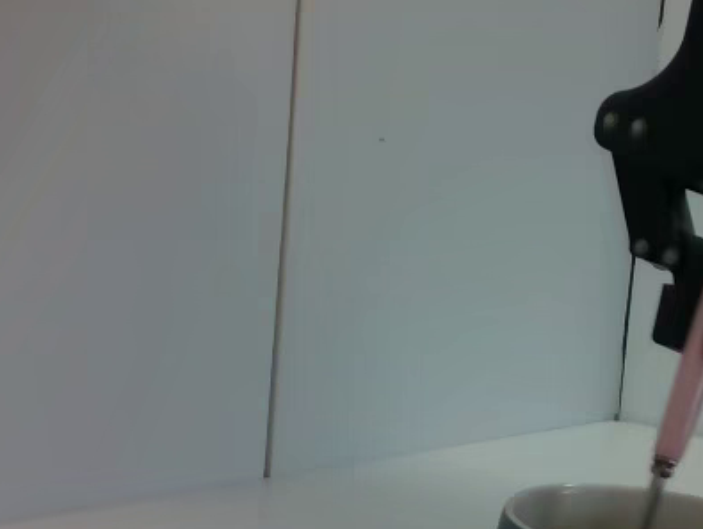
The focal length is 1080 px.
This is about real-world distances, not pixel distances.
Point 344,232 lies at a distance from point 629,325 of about 36 cm.
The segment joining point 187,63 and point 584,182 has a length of 37 cm.
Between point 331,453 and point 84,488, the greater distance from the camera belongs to point 331,453.
